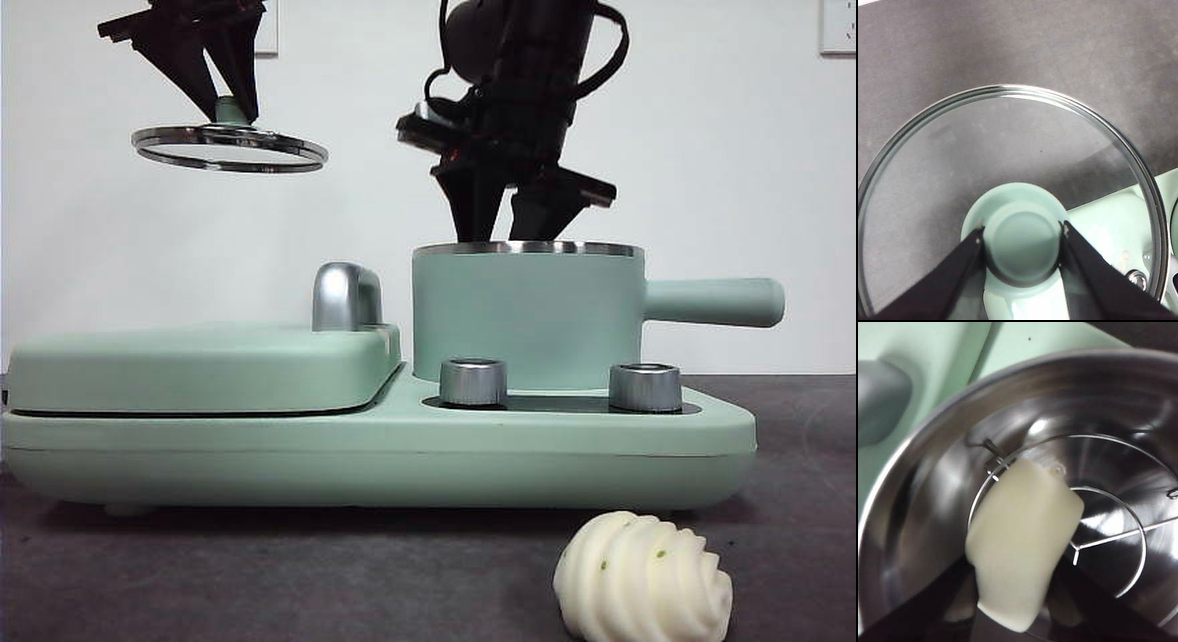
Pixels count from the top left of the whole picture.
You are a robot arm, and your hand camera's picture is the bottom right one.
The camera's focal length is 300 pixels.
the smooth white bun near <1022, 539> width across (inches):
1.2
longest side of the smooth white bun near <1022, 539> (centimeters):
5.4
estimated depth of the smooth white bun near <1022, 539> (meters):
0.096
